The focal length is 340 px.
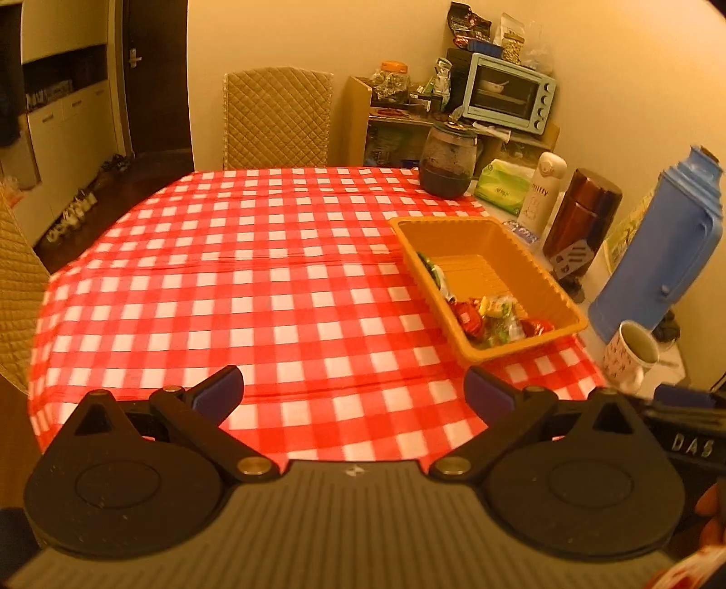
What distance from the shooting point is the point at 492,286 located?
20.22 inches

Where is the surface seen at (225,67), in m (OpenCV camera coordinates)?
(-0.550, -0.944, 1.165)

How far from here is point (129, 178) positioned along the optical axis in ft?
7.59

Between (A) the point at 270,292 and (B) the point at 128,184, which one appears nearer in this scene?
(A) the point at 270,292

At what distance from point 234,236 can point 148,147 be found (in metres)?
3.01

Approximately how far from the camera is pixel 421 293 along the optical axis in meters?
0.48

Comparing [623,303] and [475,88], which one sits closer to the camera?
[623,303]

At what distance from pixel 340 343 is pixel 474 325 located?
0.549 feet

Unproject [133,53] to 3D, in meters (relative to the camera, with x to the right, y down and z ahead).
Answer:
(-1.958, -2.075, 1.982)

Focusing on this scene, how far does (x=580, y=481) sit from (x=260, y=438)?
30.8 cm

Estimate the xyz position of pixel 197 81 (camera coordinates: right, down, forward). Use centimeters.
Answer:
(-68.4, -90.1, 117.5)

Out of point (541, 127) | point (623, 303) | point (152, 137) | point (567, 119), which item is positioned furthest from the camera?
point (152, 137)

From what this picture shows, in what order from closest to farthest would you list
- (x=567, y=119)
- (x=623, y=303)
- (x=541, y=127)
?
(x=623, y=303) < (x=567, y=119) < (x=541, y=127)

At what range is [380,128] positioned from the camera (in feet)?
4.80

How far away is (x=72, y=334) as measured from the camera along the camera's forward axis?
348 millimetres

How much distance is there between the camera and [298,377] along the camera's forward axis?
36.0 cm

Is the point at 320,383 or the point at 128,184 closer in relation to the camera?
the point at 320,383

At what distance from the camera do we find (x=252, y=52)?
1145 mm

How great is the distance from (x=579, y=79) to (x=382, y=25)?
0.88 metres

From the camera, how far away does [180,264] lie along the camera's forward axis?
47.4 centimetres

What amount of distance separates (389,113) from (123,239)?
97.6 centimetres

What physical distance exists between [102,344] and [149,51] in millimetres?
3089

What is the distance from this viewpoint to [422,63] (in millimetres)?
1281
